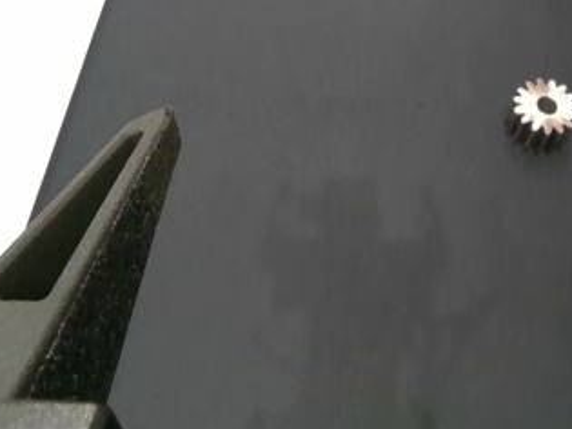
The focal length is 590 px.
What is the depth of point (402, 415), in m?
0.365
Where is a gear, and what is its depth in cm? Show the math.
Position in the image: (543, 115)
Edge pixels: (524, 143), (559, 86)
Size in the image = sqrt((559 - 524)^2 + (143 - 86)^2) = 67 px
True size ≈ 5.2 cm
Depth = focal length * true size / size in the image = 590 * 5.2 / 67 = 45.8 cm
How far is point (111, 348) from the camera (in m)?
0.089
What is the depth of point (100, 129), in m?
0.462
